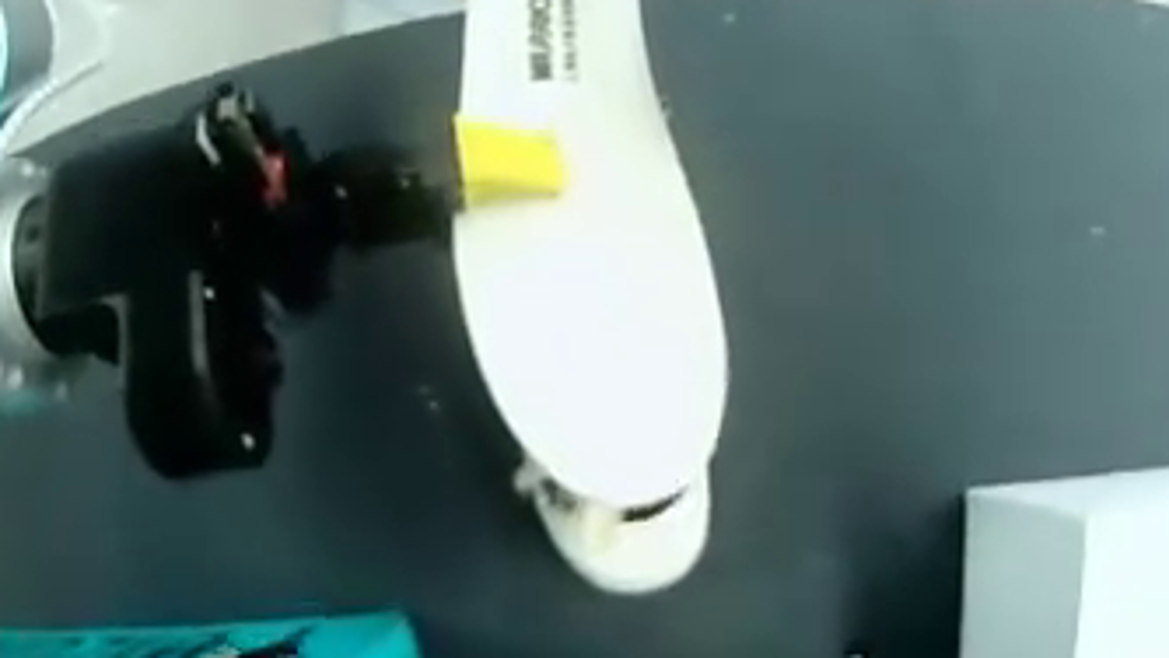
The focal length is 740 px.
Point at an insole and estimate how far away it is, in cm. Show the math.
Location: (586, 243)
Opposite edges: (453, 233), (686, 186)
Size in pixels = √((686 − 453)² + (233 − 186)²) = 238 px
Physical size ≈ 8.1 cm
Distance from the camera = focal length × physical size / size in pixels = 740 × 8.1 / 238 = 25.2 cm
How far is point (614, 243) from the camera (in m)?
0.240
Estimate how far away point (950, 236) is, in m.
0.435
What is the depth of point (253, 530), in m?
0.459
